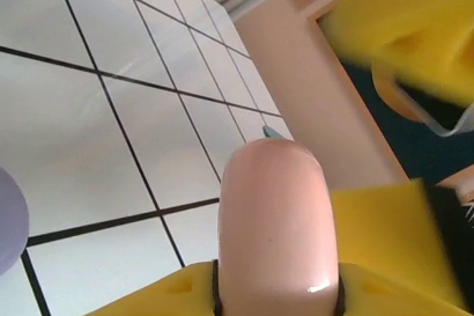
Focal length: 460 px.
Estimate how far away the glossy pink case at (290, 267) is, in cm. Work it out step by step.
Real span ≈ 2.0 cm
Endpoints: (219, 267), (338, 267)
Span in the image = 338 - 219 = 119 px
Depth = focal length * real span / span in the image = 460 * 2.0 / 119 = 7.7 cm
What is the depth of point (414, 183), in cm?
15.2
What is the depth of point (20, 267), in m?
0.174
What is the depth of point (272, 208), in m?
0.075
